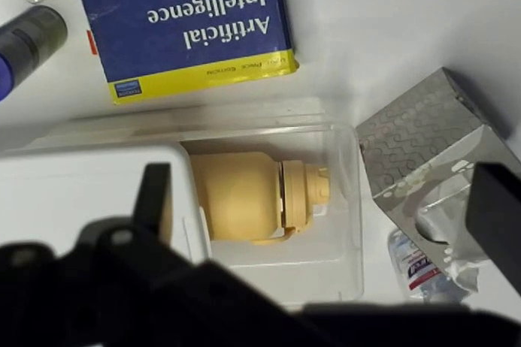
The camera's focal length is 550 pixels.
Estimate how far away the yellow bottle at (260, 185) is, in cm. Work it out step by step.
True size ≈ 9.8 cm
Edge pixels: (259, 151), (263, 243)
Size in pixels = √((263 - 259)² + (243 - 151)²) = 92 px
Distance from the camera = focal length × true size / size in pixels = 550 × 9.8 / 92 = 58.6 cm
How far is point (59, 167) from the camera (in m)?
0.48
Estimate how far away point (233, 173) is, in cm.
55.6
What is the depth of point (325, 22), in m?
0.55
